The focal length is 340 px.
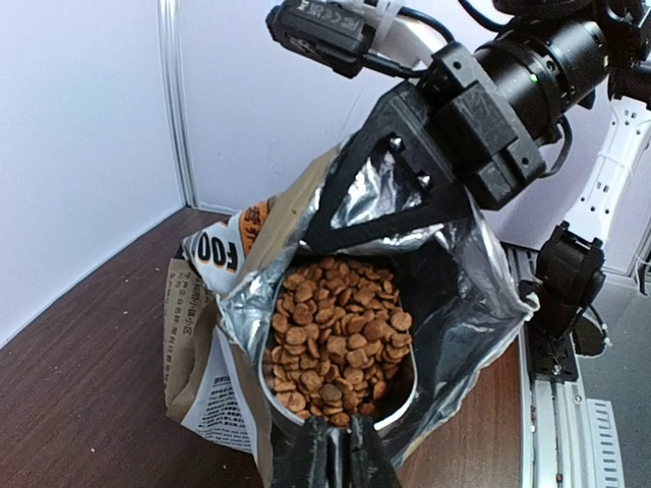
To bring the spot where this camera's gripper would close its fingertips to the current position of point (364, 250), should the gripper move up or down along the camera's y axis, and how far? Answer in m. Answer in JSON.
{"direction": "up", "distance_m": 0.055}

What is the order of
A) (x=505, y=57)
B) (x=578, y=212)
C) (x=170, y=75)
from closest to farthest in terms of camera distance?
(x=505, y=57) → (x=578, y=212) → (x=170, y=75)

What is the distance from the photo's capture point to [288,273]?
6.36 inches

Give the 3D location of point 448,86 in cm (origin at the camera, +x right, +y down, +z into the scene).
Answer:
(4.5, -6.6, 11.9)

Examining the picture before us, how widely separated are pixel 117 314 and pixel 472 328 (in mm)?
484

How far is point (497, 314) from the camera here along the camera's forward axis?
0.496ft

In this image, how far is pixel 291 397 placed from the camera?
0.400 feet

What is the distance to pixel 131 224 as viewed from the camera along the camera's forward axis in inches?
24.95

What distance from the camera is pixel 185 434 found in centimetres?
29.5

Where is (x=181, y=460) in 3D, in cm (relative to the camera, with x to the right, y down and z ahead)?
(-14.9, 20.0, 26.9)

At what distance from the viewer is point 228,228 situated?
0.189 metres

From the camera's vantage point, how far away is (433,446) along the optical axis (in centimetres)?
29.0

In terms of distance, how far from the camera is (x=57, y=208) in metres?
0.458

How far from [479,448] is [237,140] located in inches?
27.12

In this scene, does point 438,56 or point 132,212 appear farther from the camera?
point 132,212

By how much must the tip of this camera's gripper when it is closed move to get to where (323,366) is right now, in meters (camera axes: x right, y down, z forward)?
(-0.005, -0.009, 0.038)

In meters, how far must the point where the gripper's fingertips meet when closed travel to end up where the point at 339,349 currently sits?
0.043

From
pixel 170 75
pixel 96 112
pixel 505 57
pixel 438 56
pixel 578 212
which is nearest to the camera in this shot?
pixel 438 56

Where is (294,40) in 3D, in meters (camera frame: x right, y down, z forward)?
(-0.021, -0.111, 0.152)

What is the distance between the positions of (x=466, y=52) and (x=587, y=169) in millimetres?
545

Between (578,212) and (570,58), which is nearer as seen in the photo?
(570,58)

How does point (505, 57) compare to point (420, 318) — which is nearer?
point (505, 57)

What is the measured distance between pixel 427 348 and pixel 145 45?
759 mm

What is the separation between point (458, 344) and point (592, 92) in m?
0.172

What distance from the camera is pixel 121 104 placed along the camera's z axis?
21.32 inches

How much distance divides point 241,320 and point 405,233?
8.6 centimetres

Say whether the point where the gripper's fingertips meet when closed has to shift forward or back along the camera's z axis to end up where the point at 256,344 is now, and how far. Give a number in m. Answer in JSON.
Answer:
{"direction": "forward", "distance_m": 0.040}
